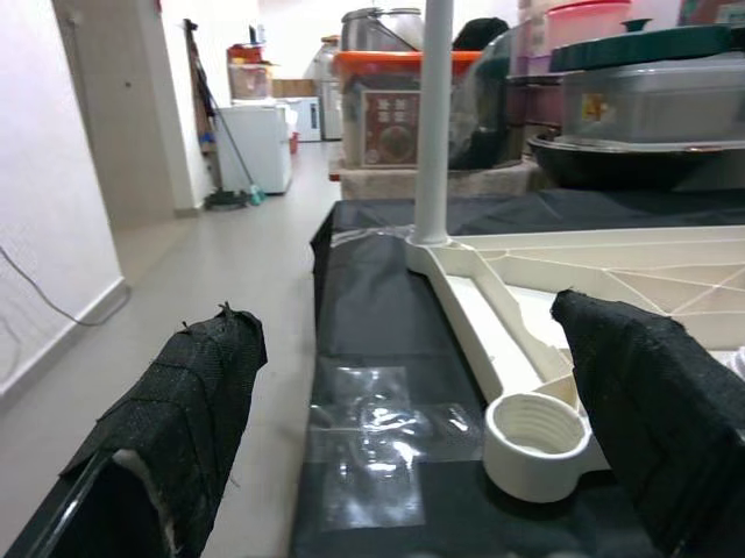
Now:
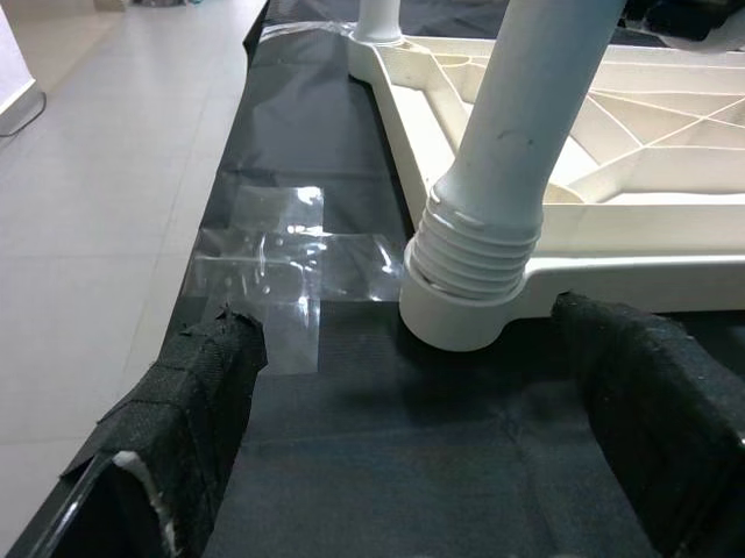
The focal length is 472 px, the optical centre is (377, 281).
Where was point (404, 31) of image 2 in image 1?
[449, 232]
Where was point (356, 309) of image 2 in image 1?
[448, 469]
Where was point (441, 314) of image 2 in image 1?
[523, 468]
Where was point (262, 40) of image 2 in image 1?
[333, 245]
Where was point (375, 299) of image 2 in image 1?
[461, 459]
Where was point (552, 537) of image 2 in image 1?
out of view
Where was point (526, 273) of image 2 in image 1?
[587, 431]
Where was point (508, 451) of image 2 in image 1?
out of view
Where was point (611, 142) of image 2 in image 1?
hidden
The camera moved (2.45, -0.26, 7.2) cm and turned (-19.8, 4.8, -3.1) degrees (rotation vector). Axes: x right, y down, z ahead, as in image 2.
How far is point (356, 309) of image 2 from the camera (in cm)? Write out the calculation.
Match in image 1: (448, 469)
Lens distortion: small
Corrected for the turn = (448, 469) rotated by (19.8, -4.8, 3.1) degrees = (399, 298)
Disparity in x = 399 - 356 = 43 px
Pixels from centre = 399 - 377 = 22 px
Depth = (focal length * move right - pixels from centre * move ahead) / disparity = (472 * 2.45 - 22 * 7.2) / 43 = (1156.4 - 158.4) / 43 = 998 / 43 = 23.2 cm
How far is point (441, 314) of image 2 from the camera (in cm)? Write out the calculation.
Match in image 1: (523, 468)
Lens distortion: small
Corrected for the turn = (523, 468) rotated by (19.8, -4.8, 3.1) degrees = (467, 300)
Disparity in x = 467 - 441 = 26 px
Pixels from centre = 467 - 377 = 90 px
Depth = (focal length * move right - pixels from centre * move ahead) / disparity = (472 * 2.45 - 90 * 7.2) / 26 = (1156.4 - 648) / 26 = 508.4 / 26 = 19.6 cm
